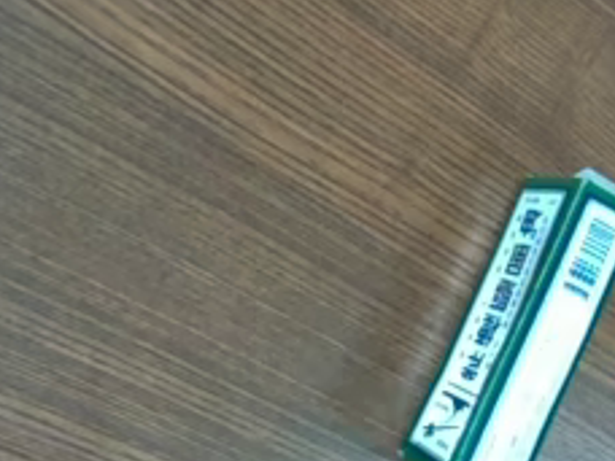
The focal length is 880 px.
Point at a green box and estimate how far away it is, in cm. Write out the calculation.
Location: (484, 421)
Edges: (464, 317), (574, 368)
Size in the image = √((574 − 464)² + (368 − 317)²) = 121 px
Actual size ≈ 3.5 cm
Depth = focal length × actual size / size in the image = 880 × 3.5 / 121 = 25.5 cm
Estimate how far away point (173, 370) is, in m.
0.237
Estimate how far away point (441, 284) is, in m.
0.267
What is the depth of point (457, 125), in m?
0.268
